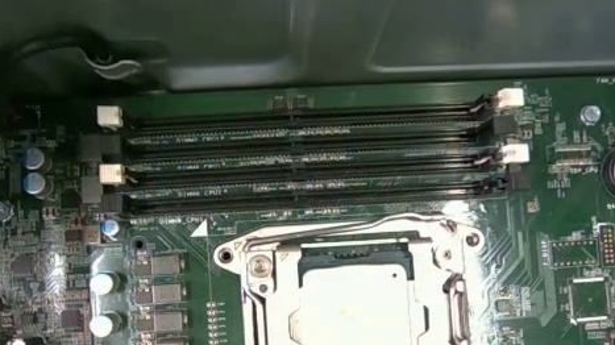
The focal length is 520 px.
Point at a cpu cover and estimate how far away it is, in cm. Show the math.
Pixel: (261, 328)
Opposite edges: (244, 332), (471, 312)
Span in the image = sqrt((471 - 244)**2 + (332 - 312)**2) = 228 px
True span ~ 8.4 cm
Depth = focal length * true span / span in the image = 520 * 8.4 / 228 = 19.2 cm
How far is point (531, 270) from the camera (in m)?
0.20
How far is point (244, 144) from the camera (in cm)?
19.5
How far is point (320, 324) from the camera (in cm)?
18.8
